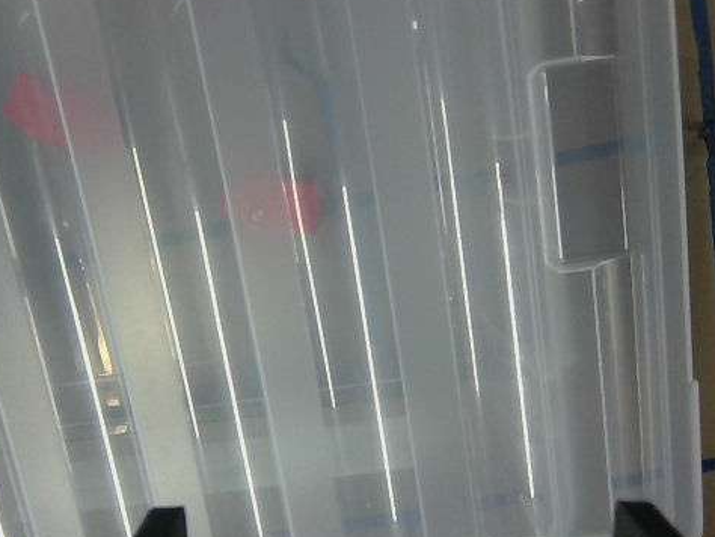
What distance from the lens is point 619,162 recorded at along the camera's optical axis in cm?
30.4

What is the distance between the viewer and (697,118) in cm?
45.5

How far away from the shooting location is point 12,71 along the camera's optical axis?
311mm

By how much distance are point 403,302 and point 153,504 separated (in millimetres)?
160

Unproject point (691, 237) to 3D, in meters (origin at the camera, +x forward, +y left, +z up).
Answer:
(0.473, -0.226, 0.021)

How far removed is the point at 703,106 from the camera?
453 mm

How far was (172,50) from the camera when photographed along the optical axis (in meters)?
0.310

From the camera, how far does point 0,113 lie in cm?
31.4

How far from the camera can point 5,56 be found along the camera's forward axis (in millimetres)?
310

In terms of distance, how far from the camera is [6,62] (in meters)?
0.311

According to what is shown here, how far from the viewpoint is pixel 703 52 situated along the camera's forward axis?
445 mm

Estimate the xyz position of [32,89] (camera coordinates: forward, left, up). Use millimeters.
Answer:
(312, 147, 81)

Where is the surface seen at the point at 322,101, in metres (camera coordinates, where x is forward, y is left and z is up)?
(0.314, 0.016, 0.075)

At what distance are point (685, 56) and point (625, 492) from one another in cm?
27.9
